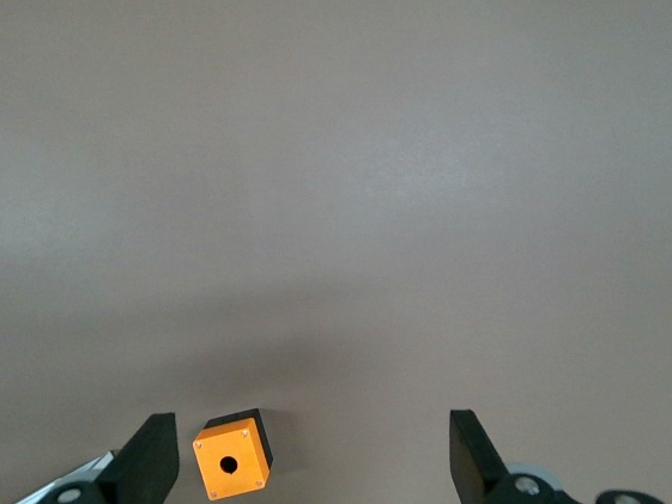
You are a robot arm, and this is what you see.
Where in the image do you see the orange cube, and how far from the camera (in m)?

(234, 455), 0.56 metres

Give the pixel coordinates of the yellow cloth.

Not found

